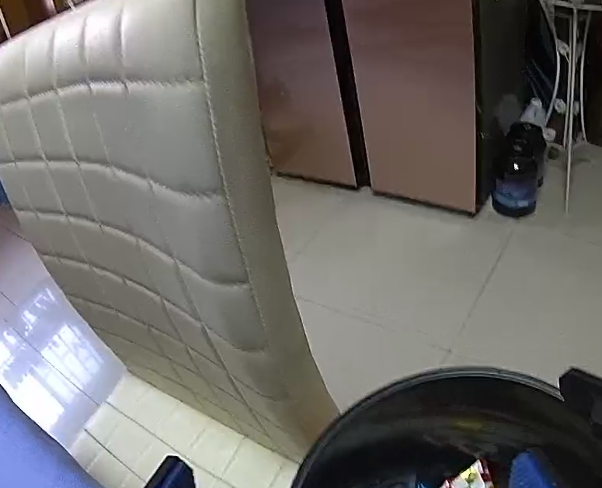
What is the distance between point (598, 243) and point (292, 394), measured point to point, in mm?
Just about 1310mm.
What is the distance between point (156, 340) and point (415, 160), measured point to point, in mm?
Just about 1173mm.
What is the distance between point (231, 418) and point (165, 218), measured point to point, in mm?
Just about 319mm.
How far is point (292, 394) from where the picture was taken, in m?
Depth: 0.374m.
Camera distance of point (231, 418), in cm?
53.4cm, roughly.
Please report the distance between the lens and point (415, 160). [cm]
Roughly 147.8cm.
